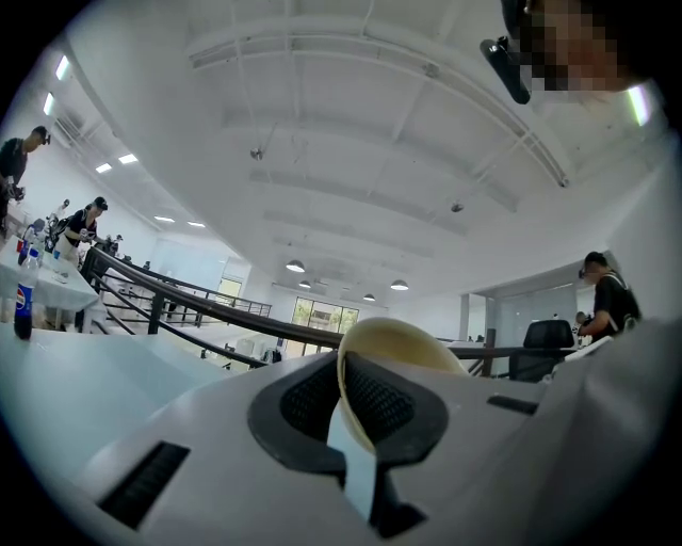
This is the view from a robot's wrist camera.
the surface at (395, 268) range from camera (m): 5.99
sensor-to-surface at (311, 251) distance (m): 5.88
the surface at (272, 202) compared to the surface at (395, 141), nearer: surface at (395, 141)
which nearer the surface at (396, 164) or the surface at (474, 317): surface at (396, 164)
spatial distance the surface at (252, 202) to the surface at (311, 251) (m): 2.67
